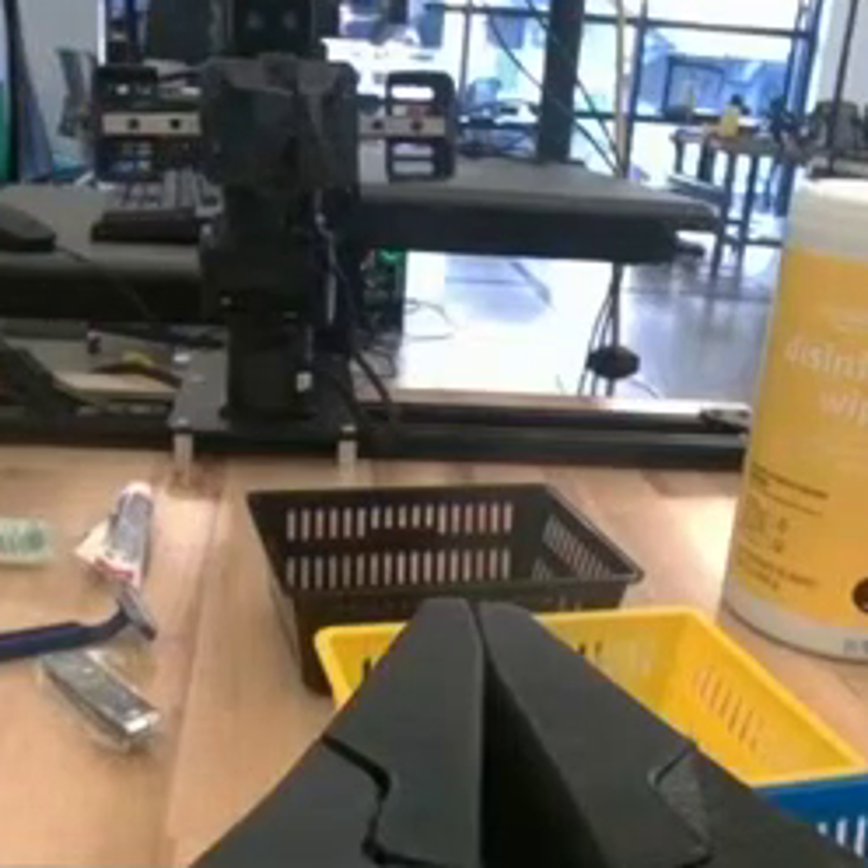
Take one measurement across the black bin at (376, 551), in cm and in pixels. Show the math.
True size ≈ 14.3 cm
Opposite edges: (282, 595), (571, 511)
Size in pixels = √((571 - 282)² + (595 - 511)²) = 301 px
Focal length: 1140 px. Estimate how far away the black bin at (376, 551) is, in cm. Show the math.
Distance from the camera = focal length · true size / size in pixels = 1140 · 14.3 / 301 = 54.2 cm
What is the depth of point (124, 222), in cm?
112.3
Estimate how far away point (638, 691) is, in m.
0.449
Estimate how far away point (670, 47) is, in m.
4.745
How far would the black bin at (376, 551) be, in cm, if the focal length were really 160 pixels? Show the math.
Distance from the camera = focal length · true size / size in pixels = 160 · 14.3 / 301 = 7.6 cm
